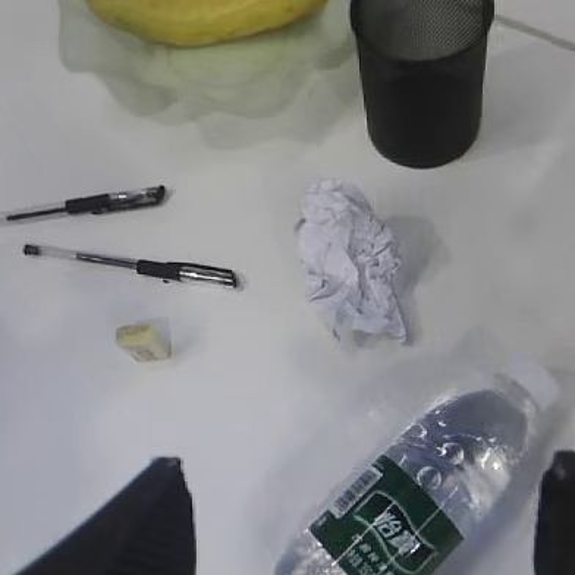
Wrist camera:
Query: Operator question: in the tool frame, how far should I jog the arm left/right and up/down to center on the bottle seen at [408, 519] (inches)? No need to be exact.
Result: right by 1 inch / down by 6 inches
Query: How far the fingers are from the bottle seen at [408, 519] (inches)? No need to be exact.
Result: 9 inches
